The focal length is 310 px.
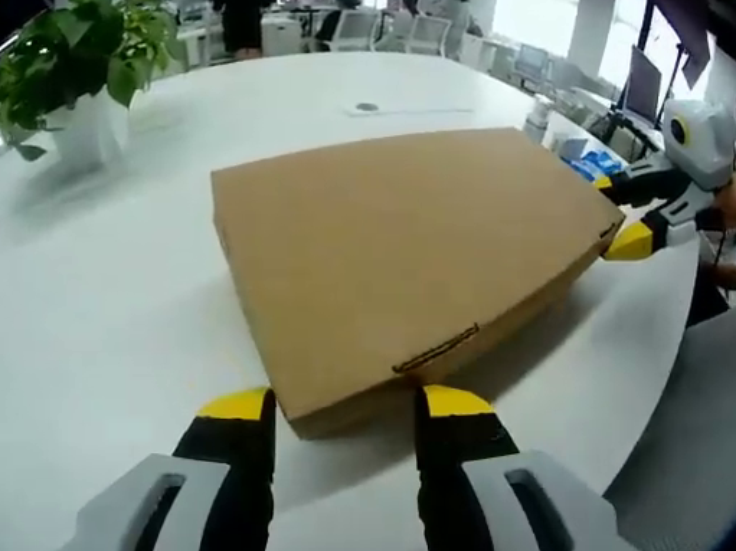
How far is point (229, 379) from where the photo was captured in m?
0.176

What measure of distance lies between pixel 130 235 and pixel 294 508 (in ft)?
0.940

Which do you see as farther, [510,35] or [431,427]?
[510,35]

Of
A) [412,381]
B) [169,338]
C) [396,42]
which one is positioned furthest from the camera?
[396,42]

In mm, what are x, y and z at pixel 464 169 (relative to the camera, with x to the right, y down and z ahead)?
(66, -70, 188)

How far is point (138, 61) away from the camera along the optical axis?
0.244m

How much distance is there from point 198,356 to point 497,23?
19.917ft

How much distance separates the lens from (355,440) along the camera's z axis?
16.4 cm

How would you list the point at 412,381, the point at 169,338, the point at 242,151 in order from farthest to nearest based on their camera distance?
the point at 242,151
the point at 169,338
the point at 412,381

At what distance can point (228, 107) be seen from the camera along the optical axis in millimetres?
454

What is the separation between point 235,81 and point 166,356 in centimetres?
67.8

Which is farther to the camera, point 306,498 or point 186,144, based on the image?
point 186,144

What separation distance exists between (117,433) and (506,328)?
248 millimetres

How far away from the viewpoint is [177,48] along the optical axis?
1.036ft

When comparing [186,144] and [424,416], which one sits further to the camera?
[186,144]

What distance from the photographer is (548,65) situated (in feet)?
10.002

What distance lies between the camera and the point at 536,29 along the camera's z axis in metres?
3.147

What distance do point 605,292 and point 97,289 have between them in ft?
1.681

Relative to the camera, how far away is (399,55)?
0.898 meters

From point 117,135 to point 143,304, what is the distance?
34.6 centimetres

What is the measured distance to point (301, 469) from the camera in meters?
0.148

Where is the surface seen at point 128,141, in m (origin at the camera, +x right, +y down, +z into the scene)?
(-0.412, -0.226, 0.367)

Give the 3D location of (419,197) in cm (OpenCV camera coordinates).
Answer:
(2.9, -4.2, 16.0)
